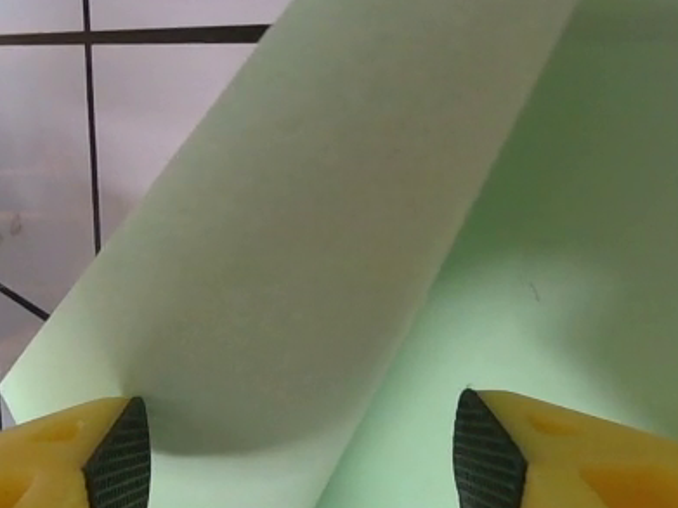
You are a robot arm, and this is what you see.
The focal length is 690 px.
Input: In the wrist camera image, what side-to-side and up-down translation aligns the tool tip with the paper at (255, 295)? Reply in plain English.
Output: Centering the claw on the paper at (255, 295) means moving it 0.6 cm left and 1.8 cm up.
Input: Give the along-axis distance from the fingertip plane to the paper at (255, 295). Reply in plain English.
Output: Along the tool axis, the paper at (255, 295) sits beyond the tool tip by 0.6 cm.
